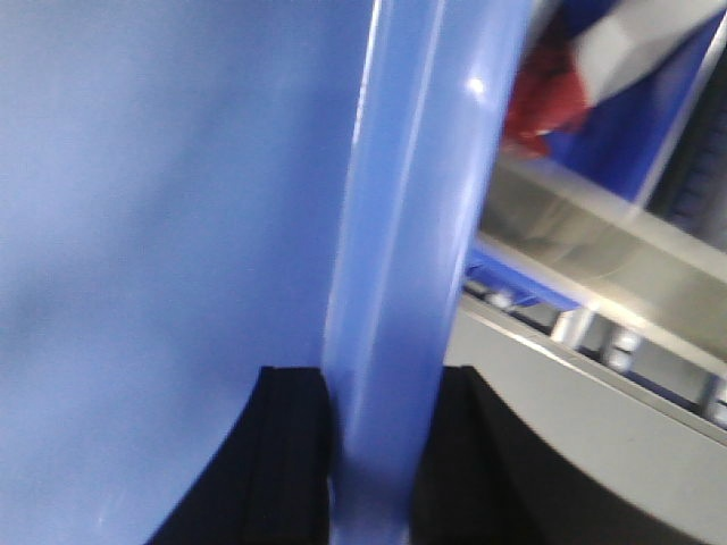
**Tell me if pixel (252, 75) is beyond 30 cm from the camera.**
No.

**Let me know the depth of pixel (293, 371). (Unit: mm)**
107 mm.

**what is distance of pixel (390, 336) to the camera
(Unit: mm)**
92 mm.

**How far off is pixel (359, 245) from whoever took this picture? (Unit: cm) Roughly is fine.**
12 cm.

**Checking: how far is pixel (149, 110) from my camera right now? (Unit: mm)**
164 mm.

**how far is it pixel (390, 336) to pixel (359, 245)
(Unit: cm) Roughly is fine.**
3 cm.

